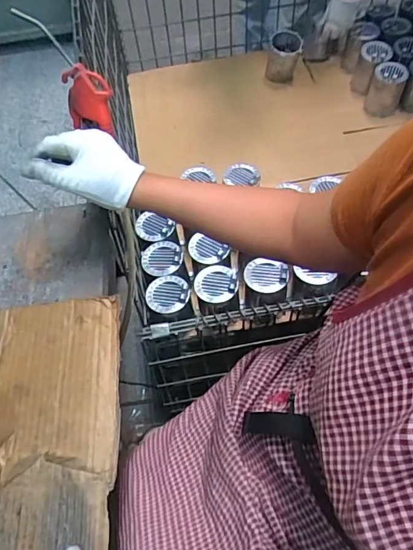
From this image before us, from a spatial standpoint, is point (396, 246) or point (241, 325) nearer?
point (396, 246)

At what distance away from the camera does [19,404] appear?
0.455 m

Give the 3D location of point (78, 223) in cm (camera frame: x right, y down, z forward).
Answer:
(-17.6, -7.1, 59.1)

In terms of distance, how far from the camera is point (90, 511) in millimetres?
400

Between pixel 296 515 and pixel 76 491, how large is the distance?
0.225m

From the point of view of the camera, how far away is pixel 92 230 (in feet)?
1.905

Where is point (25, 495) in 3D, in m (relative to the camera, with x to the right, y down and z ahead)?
(-0.176, 0.215, 0.414)

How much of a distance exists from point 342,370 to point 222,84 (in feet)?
3.713

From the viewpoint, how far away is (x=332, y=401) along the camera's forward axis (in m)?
0.330

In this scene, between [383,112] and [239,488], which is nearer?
[239,488]

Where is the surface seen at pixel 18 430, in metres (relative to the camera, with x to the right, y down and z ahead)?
(-0.195, 0.161, 0.441)

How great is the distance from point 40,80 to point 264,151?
1.830ft

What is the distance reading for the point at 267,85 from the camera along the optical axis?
49.06 inches

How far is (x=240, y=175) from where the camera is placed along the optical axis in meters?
0.989

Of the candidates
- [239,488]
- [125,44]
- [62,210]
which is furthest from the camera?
[125,44]

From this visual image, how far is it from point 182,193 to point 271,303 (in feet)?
1.341

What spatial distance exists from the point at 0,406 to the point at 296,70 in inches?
46.90

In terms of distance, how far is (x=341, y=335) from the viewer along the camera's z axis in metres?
0.341

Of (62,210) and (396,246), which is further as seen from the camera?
(62,210)

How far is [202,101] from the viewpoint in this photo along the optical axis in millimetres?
1251

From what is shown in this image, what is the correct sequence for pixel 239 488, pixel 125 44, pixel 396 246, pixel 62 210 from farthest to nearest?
pixel 125 44 → pixel 62 210 → pixel 239 488 → pixel 396 246

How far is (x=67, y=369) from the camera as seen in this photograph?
0.470 metres

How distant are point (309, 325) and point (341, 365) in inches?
22.67
